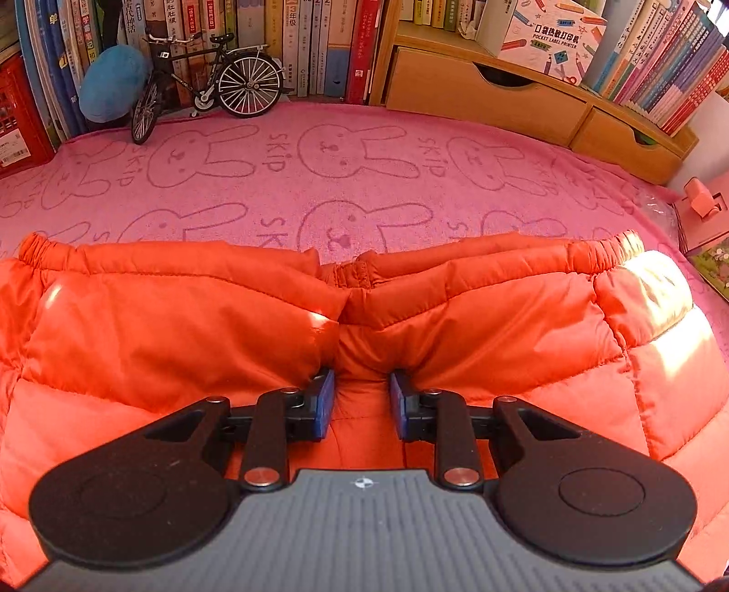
**Question:** Please report the distance between the lens and the surface at 355,103. Reply in plain English.
**Answer:** Measured from the camera, the surface at 355,103 is 29.6 centimeters away.

**Question:** 22 centimeters — is the surface at 476,148 closer than that to the camera? True or false?
**Answer:** false

**Question:** distance from camera to the surface at 370,11? Reply in plain English.
**Answer:** The depth at the surface at 370,11 is 21.1 centimeters.

**Question:** What's the camera depth reading for the surface at 215,22? Reply in plain English.
**Answer:** In camera coordinates, the surface at 215,22 has a depth of 21.6 centimeters.

**Question:** Straight-line distance, the surface at 476,148 to the surface at 355,103? Reply in plain English.
**Answer:** The straight-line distance between the surface at 476,148 and the surface at 355,103 is 12.6 centimeters.

